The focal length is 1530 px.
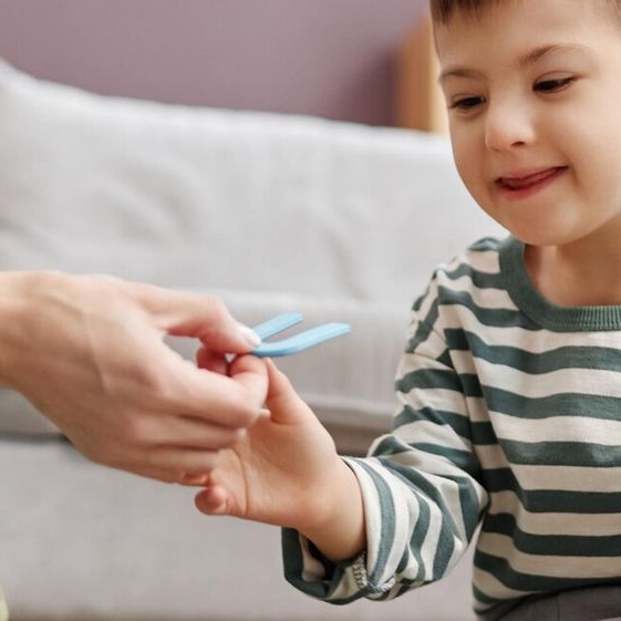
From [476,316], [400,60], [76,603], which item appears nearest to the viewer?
[476,316]

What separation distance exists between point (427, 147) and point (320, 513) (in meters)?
1.75

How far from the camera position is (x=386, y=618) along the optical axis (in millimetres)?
1725

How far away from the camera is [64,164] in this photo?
2430mm

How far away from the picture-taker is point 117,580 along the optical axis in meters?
1.68

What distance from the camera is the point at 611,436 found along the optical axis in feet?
3.35

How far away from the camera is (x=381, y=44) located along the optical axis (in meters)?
3.69

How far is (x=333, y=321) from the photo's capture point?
5.76ft

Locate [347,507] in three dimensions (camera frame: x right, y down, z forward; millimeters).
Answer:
(22, 120, 923)

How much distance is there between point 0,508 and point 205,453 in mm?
956

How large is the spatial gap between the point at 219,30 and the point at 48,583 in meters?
2.19

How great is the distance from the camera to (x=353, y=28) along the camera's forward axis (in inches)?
145

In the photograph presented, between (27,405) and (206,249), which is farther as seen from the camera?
(206,249)

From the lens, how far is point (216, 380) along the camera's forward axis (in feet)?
2.44

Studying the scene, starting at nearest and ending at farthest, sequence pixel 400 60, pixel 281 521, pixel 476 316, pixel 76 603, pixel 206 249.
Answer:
1. pixel 281 521
2. pixel 476 316
3. pixel 76 603
4. pixel 206 249
5. pixel 400 60

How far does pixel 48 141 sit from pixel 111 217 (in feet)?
0.56

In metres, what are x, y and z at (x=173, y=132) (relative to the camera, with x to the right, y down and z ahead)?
(-0.22, -0.29, 2.50)

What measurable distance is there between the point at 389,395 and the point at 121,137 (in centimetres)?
93

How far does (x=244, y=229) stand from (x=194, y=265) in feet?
0.34

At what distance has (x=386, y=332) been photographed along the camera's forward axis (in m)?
1.73

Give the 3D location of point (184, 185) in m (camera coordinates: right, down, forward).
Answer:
(-0.20, -0.20, 2.44)

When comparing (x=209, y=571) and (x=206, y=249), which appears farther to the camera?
(x=206, y=249)
